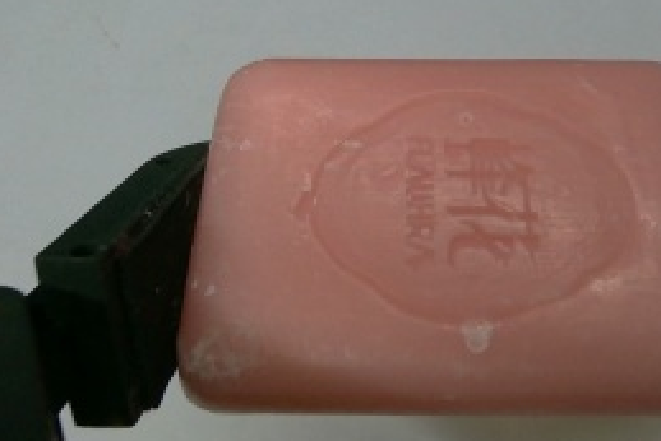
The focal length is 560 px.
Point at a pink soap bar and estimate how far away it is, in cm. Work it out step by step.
Pixel: (468, 248)
Endpoints: (472, 62), (472, 411)
Size in the image = 411 - 62 = 349 px
Actual size: about 5.0 cm
Depth = focal length * actual size / size in the image = 560 * 5.0 / 349 = 8.0 cm
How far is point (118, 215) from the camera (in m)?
0.073
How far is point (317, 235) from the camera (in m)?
0.076
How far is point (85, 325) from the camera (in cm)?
6.6
